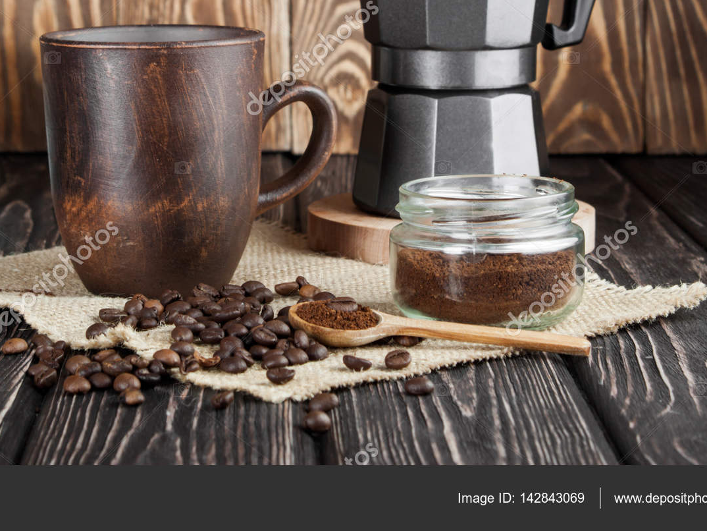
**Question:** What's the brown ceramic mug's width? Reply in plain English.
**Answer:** It measures about 4.2 inches.

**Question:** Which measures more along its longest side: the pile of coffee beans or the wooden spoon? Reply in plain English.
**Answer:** I'd go with the pile of coffee beans.

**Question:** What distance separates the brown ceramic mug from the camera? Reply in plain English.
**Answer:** About 24.2 inches from the camera.

